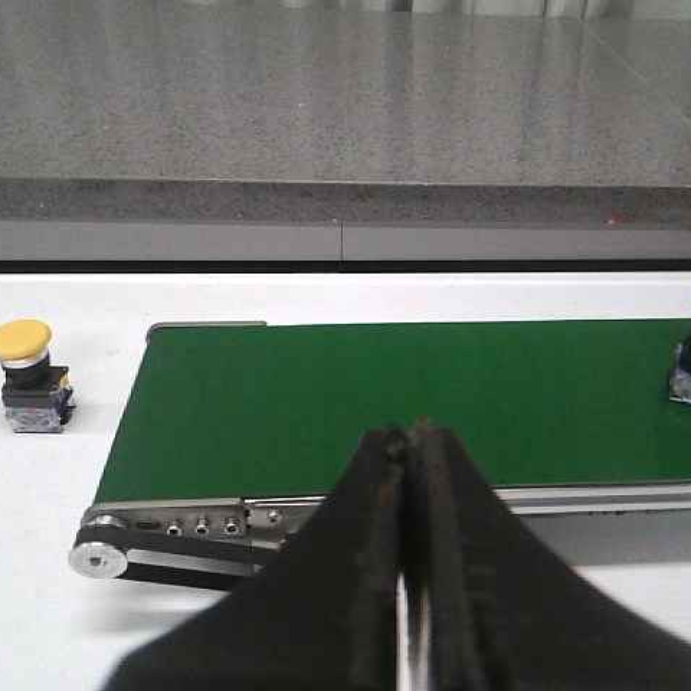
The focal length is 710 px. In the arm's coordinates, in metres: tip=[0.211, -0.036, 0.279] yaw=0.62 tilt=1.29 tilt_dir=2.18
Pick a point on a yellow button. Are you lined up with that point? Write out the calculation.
Yellow button: at (19, 339)
Going straight down, the gripper lands: below the image
Offset right in the image ≈ -0.231 m
Offset up in the image ≈ 0.288 m
Image right, in the arm's axes = (cos(yaw), sin(yaw)) = (cos(0.62), sin(0.62)) = (0.814, 0.581)
Image up, in the arm's axes = (-sin(yaw), cos(yaw)) = (-0.581, 0.814)
Move = offset right · image right + offset up · image up = -0.231 · (0.814, 0.581) + 0.288 · (-0.581, 0.814) = (-0.355, 0.100) m
New position = tip + move = (0.211, -0.036) + (-0.355, 0.100) = (-0.144, 0.064) m
Length of the move = √((-0.355)² + 0.100²) = 0.369 m
Lined up (within 0.02 m)? 0.369 ≥ 0.02, so no
